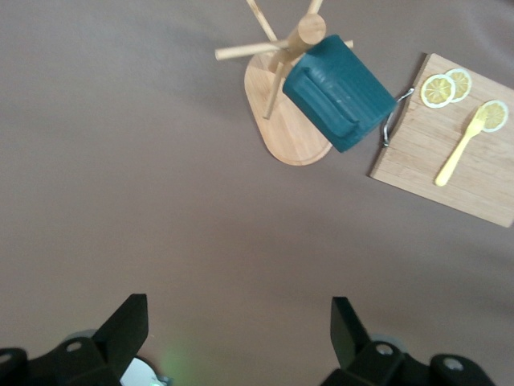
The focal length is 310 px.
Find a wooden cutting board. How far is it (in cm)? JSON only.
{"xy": [479, 189], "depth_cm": 62.0}
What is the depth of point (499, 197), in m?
0.629
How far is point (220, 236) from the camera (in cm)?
63.0
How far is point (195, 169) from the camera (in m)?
0.587
